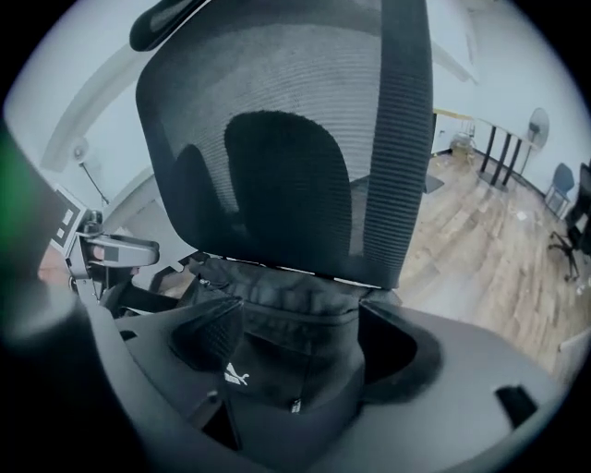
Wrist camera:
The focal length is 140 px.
Prompt: What's the camera depth reading for pixel <267, 105>?
Response: 9.6 cm

